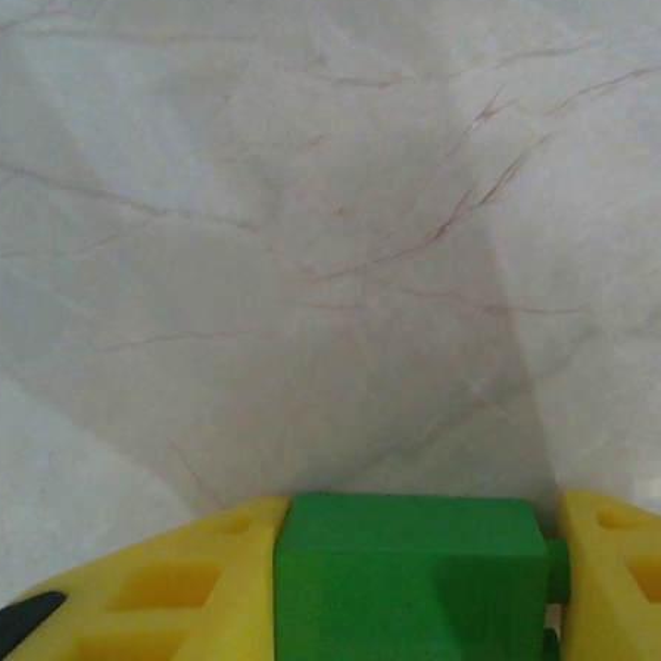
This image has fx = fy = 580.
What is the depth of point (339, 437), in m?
0.093
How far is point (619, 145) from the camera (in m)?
0.085
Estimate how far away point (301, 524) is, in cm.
8.1
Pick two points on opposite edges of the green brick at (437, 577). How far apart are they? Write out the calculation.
Actual size ≈ 3.1 cm
Endpoints: (276, 577), (546, 577)
Size in the image = 546 - 276 = 270 px
